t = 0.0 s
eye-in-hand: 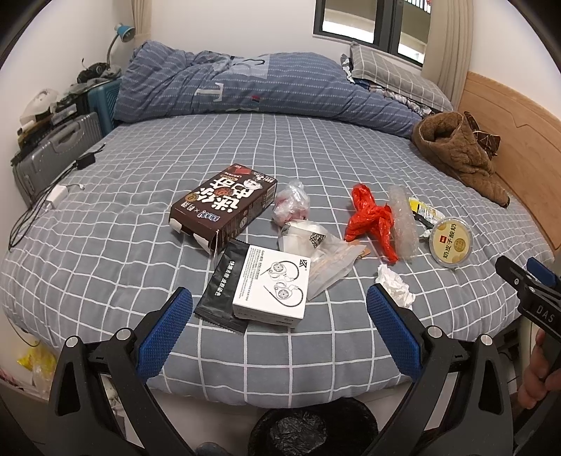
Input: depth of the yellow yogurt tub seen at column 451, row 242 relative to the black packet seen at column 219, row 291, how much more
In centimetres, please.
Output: I'd say 4.1 centimetres.
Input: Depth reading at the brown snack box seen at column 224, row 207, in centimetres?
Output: Roughly 28.4 centimetres from the viewpoint.
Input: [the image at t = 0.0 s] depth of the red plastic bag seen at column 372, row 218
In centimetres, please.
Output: It's 31.5 centimetres away.
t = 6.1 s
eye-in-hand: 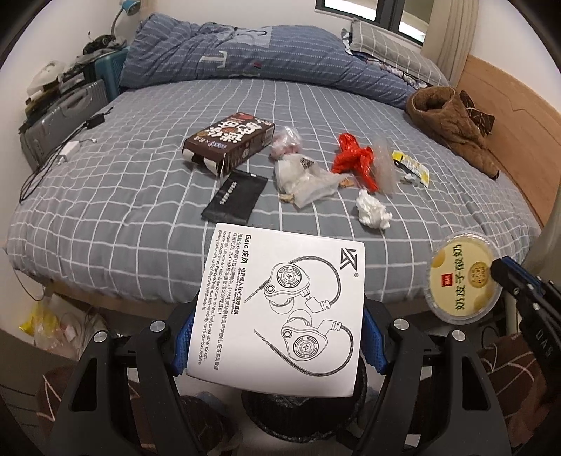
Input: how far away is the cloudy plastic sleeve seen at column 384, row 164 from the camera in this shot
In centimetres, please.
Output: Roughly 33.4 centimetres from the viewpoint.
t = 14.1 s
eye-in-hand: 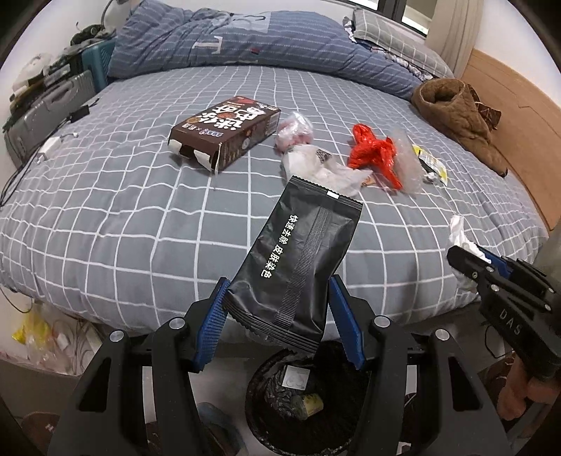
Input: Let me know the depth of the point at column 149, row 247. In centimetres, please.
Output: It's 19.0 centimetres away.
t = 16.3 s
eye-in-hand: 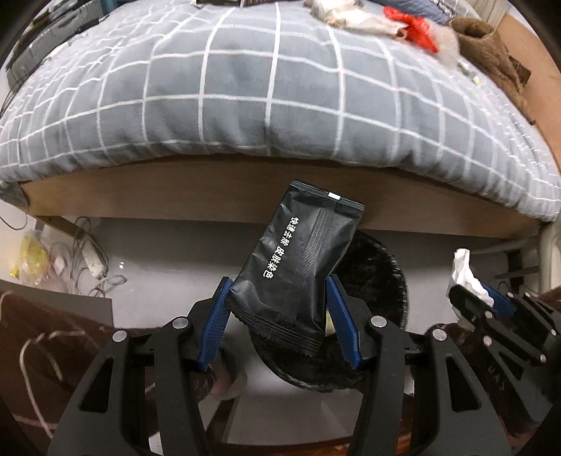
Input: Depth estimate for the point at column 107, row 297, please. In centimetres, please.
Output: I'd estimate 50.6 centimetres.
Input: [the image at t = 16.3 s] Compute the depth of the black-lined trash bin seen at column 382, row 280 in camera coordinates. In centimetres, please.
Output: 37.3 centimetres.
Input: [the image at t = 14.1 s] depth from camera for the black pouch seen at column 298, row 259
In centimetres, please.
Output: The depth is 13.1 centimetres.
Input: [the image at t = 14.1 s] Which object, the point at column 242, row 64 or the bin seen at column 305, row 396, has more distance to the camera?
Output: That's the point at column 242, row 64.
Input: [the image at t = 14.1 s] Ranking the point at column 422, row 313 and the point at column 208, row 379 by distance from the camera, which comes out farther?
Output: Probably the point at column 208, row 379.
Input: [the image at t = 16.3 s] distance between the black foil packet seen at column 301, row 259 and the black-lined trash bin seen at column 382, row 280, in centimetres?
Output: My estimate is 31.2 centimetres.
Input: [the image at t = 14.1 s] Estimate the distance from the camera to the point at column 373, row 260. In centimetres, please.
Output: About 21.5 centimetres.
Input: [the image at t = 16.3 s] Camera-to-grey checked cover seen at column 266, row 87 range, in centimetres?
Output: That's 12.0 centimetres.
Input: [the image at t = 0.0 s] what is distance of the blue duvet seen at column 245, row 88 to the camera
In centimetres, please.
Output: Looks like 74.6 centimetres.
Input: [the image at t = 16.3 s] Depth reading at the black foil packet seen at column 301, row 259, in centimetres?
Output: Its depth is about 13.3 centimetres.
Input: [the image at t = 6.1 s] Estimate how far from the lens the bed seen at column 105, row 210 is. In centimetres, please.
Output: Somewhere near 26.3 centimetres.
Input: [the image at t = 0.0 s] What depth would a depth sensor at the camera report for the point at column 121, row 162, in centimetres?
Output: It's 47.8 centimetres away.
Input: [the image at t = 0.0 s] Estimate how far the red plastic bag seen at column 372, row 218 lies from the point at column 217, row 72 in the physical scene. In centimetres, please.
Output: Straight line: 90.2 centimetres.
